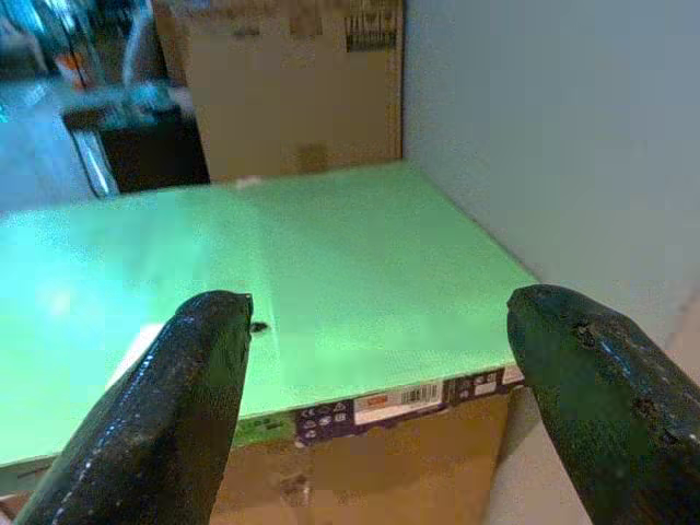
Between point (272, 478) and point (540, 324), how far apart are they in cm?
43.9

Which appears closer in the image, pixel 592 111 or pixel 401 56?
pixel 592 111

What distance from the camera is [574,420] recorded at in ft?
0.253

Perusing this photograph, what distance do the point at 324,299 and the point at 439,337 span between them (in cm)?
12.0

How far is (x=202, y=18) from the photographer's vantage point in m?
0.583

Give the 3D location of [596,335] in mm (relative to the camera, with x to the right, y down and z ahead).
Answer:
(41, 13, 73)

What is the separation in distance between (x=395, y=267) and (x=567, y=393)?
41.1cm

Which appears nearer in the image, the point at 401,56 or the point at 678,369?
the point at 678,369

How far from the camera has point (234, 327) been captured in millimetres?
88

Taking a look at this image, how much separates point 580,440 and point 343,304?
365mm

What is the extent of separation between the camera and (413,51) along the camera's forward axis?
64.7 centimetres

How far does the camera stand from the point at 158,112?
1064 mm

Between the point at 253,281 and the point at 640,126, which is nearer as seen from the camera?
the point at 640,126

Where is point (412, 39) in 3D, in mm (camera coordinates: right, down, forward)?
(91, -319, 644)

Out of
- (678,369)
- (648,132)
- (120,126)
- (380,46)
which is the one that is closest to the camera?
(678,369)

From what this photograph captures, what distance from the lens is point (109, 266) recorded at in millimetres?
508

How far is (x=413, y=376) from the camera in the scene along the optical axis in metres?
0.358

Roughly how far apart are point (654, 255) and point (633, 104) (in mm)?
108

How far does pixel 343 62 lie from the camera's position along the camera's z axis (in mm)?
660

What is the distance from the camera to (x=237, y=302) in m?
0.094

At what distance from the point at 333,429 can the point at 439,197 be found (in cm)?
39.0

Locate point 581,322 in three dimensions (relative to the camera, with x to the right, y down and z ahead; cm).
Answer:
(4.0, 1.1, 7.7)

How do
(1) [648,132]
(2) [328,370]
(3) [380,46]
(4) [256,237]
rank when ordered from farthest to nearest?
(3) [380,46]
(4) [256,237]
(2) [328,370]
(1) [648,132]
